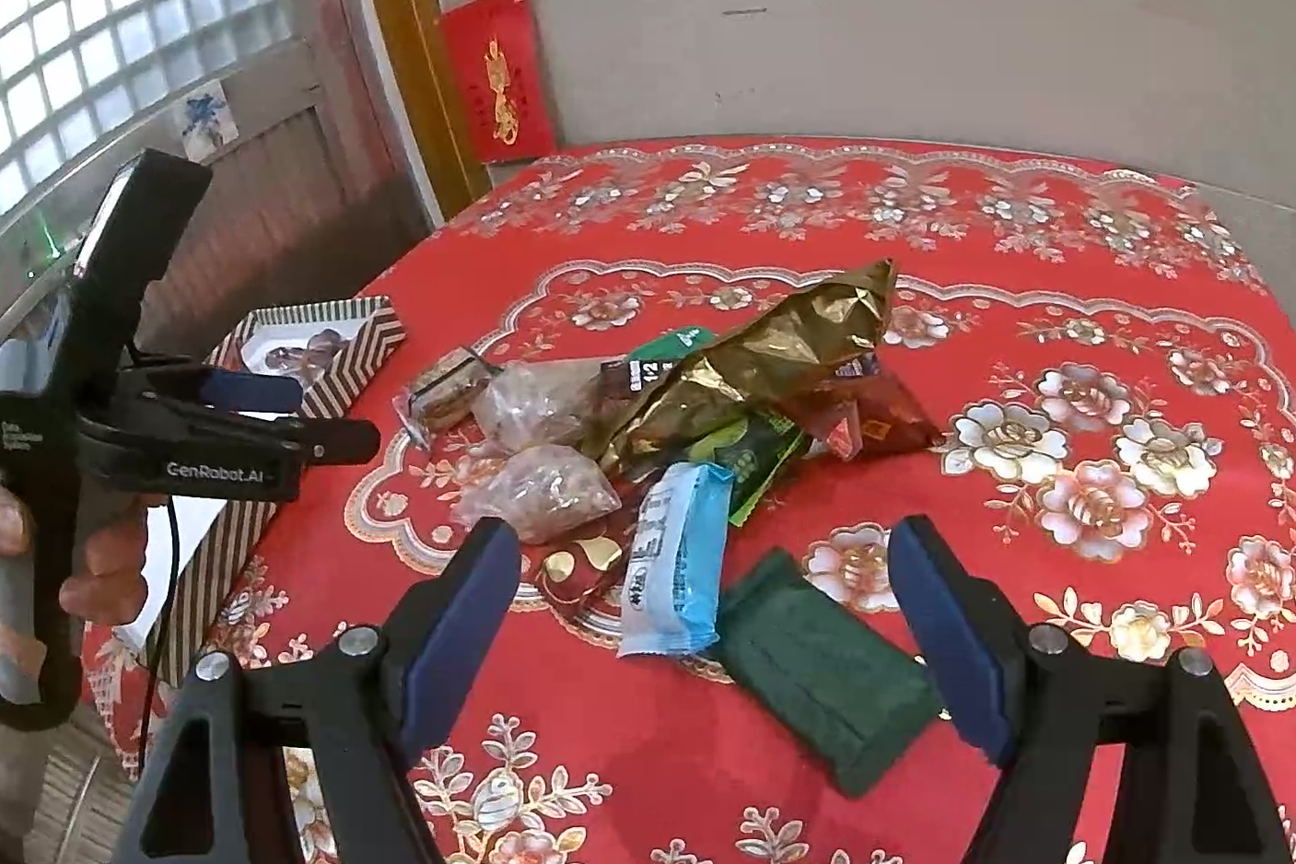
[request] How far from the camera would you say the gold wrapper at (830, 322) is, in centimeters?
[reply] Maybe 20.6 cm.
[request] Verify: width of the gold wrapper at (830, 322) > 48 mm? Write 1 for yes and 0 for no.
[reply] 0
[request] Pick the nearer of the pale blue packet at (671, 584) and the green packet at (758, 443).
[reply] The nearer one is the pale blue packet.
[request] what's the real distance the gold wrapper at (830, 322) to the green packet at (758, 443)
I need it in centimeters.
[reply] Roughly 6.3 cm in a straight line.
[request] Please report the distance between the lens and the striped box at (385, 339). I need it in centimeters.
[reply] Around 38.5 cm.
